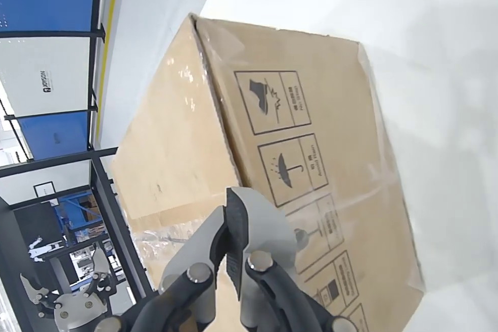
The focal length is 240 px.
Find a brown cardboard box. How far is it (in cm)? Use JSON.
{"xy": [277, 112], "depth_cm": 13.7}
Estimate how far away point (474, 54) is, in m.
0.15
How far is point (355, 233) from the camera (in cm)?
16.8
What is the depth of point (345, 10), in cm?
20.5
